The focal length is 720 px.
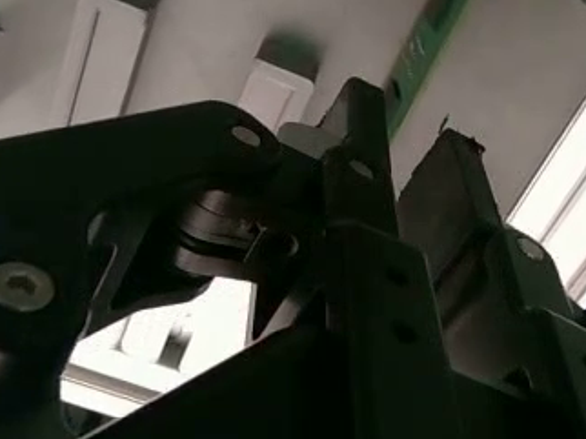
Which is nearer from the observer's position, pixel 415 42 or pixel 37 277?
pixel 37 277

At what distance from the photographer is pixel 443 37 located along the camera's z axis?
0.575 ft

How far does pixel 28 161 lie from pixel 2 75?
0.458 ft

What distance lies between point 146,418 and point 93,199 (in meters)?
0.029

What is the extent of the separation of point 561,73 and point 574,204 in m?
0.050

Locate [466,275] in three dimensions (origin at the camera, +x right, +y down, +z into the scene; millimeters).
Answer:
(30, 10, 125)

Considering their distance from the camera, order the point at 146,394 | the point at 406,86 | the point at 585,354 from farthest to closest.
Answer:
1. the point at 146,394
2. the point at 406,86
3. the point at 585,354

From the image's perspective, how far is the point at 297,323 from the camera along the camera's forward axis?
0.098m

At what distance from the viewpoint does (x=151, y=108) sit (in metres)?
0.215

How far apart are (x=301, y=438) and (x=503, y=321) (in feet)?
0.145

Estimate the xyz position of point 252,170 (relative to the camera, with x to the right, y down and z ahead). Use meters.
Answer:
(-0.006, -0.008, 0.111)

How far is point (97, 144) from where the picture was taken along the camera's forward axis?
98 millimetres

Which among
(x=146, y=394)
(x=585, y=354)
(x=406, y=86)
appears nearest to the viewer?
(x=585, y=354)

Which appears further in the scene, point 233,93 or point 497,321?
point 233,93

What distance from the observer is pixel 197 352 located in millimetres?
282

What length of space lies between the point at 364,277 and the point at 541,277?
0.135ft

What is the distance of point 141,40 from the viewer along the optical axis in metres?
0.194

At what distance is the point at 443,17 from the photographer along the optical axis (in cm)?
17.9

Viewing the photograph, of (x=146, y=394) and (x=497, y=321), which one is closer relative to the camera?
(x=497, y=321)

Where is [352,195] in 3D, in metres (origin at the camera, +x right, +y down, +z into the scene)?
(0.009, -0.004, 0.111)

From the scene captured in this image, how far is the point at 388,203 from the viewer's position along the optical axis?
4.48 inches

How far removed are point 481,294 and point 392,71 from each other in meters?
0.097

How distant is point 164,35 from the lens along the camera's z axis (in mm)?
202
